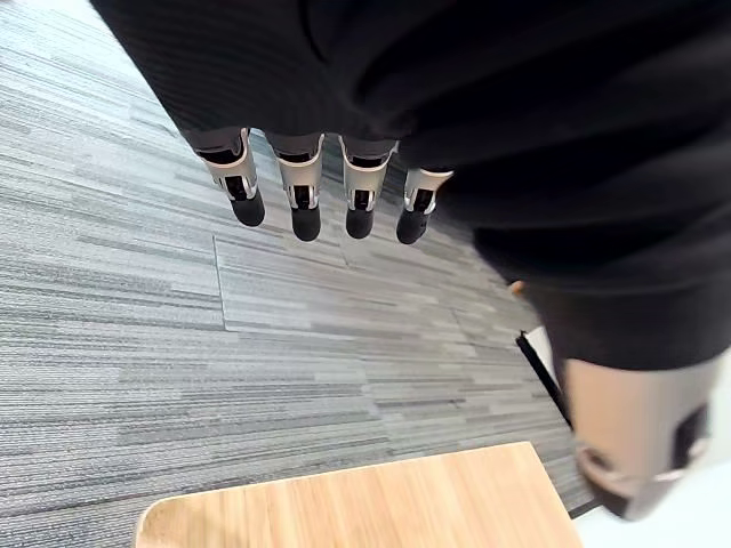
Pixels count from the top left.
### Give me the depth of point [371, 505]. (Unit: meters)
Depth: 0.27 m.

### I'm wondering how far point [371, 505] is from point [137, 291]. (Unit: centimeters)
It comes to 75 cm.

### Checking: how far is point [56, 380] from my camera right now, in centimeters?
Around 60 cm.

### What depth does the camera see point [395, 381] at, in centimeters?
Around 108 cm.

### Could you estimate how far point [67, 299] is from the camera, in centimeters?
Estimated at 69 cm.

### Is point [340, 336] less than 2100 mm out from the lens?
yep

